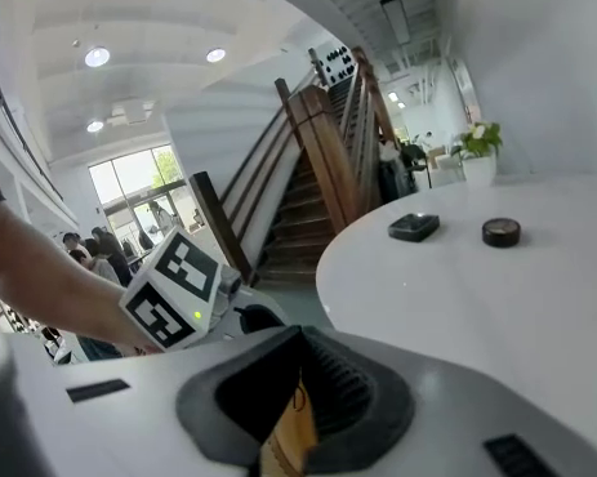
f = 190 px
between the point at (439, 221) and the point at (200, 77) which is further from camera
the point at (200, 77)
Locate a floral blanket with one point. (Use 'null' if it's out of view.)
null
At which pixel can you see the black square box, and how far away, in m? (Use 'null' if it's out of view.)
(414, 224), 0.27 m
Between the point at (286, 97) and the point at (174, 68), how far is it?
4.15 m
